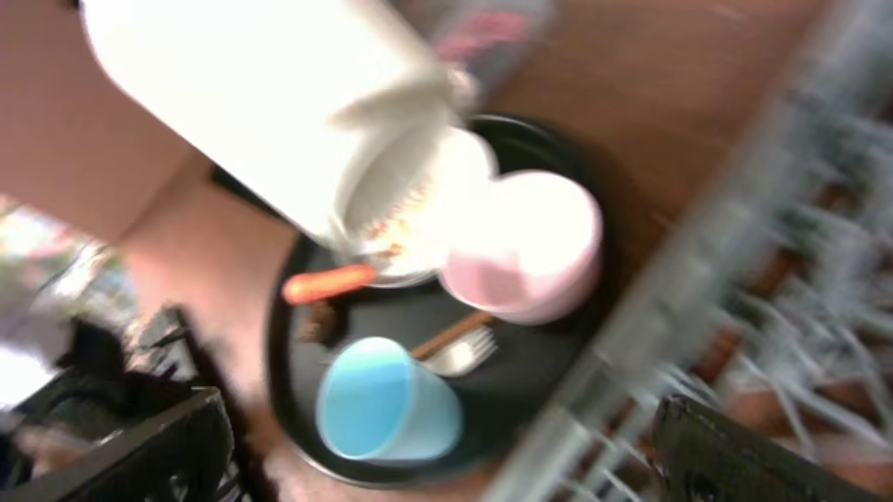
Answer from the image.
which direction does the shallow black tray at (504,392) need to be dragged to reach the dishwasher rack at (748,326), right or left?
right
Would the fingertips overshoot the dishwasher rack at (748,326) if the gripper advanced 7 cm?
no
